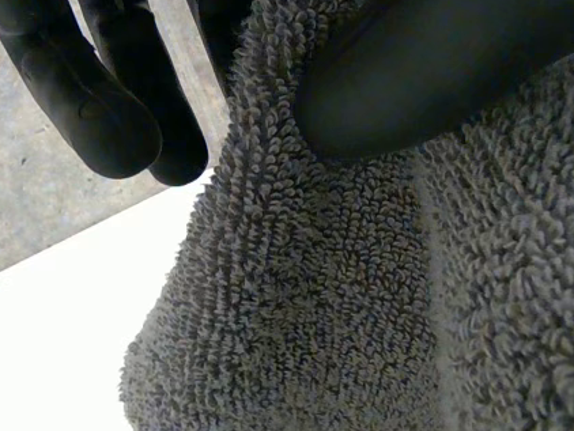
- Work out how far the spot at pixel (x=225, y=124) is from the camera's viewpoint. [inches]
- 26.0 in
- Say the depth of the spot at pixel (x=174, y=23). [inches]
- 24.0 in
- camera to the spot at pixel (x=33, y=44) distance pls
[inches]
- 4.7 in
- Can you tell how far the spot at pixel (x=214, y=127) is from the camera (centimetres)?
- 65.4 cm
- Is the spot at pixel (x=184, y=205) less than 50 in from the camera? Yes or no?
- yes
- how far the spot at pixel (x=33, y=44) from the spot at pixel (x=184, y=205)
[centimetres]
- 43.5 cm
